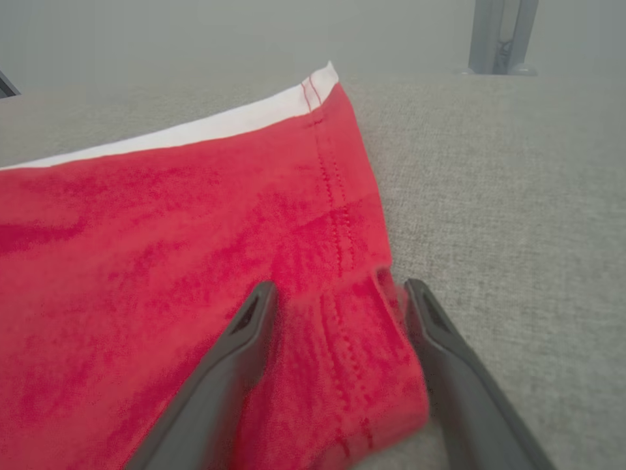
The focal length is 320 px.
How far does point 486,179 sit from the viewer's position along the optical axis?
123 mm

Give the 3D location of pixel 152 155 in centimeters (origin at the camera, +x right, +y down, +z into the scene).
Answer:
(-7.5, -3.7, 15.9)

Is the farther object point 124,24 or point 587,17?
point 124,24

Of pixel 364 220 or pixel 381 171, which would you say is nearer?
pixel 364 220

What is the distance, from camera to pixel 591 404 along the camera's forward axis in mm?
66

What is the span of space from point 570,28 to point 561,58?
36mm

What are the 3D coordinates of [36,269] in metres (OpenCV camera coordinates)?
(-0.105, 0.013, 0.126)

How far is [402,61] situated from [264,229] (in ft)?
1.490

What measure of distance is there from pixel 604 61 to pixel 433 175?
450 millimetres

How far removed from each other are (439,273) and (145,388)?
92mm

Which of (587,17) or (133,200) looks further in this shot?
(587,17)

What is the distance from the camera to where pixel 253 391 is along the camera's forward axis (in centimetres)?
8.3

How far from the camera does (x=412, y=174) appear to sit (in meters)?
0.134

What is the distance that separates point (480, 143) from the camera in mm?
141

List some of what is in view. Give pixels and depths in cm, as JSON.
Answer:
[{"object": "shorts", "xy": [114, 261], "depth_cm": 12.3}]

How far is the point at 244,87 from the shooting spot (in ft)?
0.814

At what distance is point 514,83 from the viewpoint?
0.178m

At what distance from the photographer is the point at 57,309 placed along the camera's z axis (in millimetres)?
113
